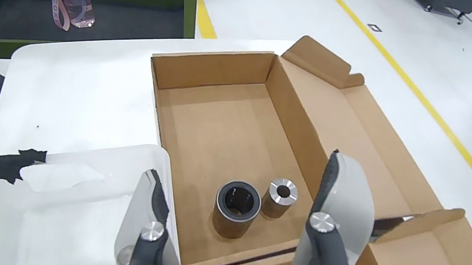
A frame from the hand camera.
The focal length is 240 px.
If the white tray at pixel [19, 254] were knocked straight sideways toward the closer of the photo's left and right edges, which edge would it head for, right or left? left
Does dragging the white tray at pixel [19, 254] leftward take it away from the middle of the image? yes
